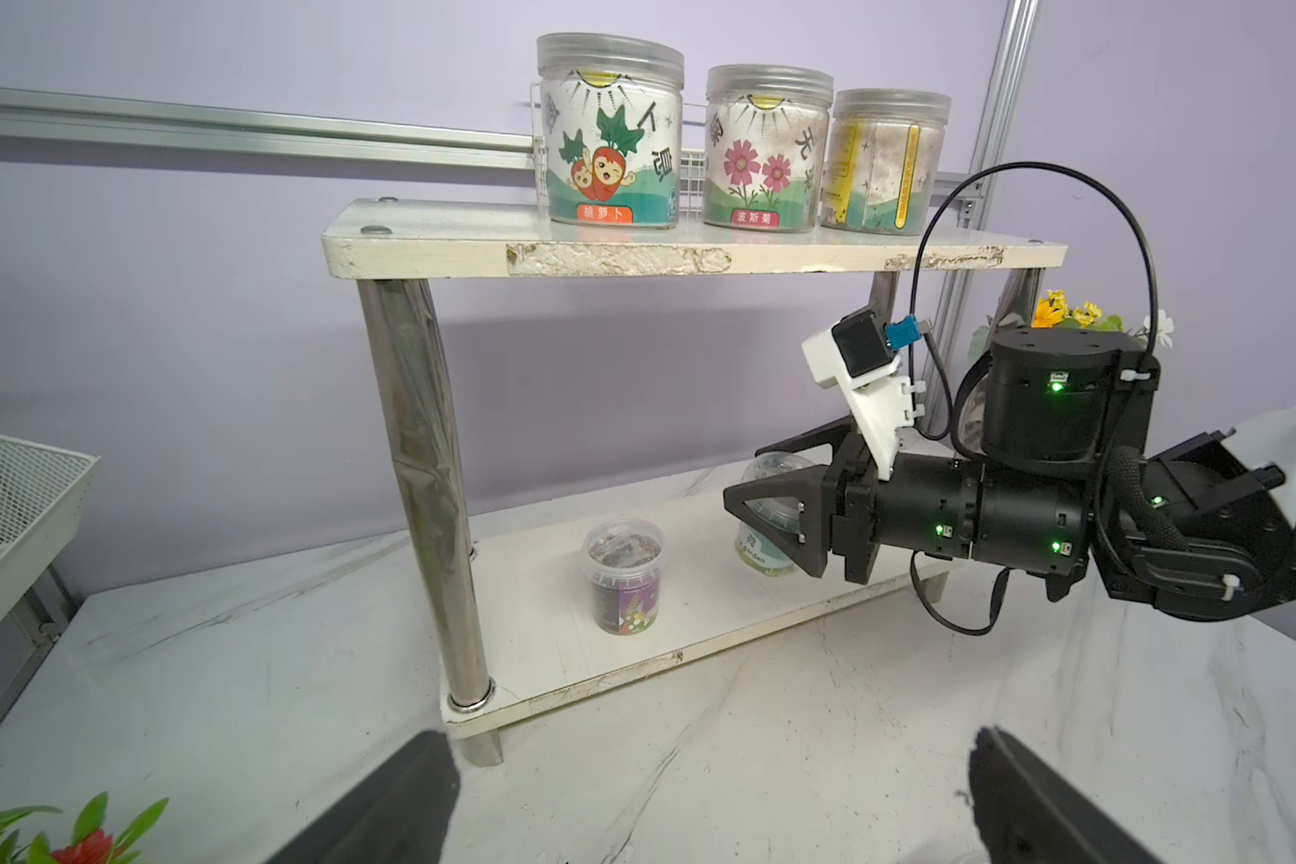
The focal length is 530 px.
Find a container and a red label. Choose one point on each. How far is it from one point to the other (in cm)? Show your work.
Container: pixel (613, 80), depth ≈ 27.7 cm
Red label: pixel (592, 213), depth ≈ 30.3 cm
Offset across the image ≈ 5.6 cm
Depth offset = 30.3 − 27.7 = 2.6 cm
Distance = √(offset across the image² + depth offset²) = √(5.6² + 2.6²) = 6.2 cm
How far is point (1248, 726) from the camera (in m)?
0.465
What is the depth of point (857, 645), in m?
0.518
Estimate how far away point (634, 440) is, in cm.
77.1
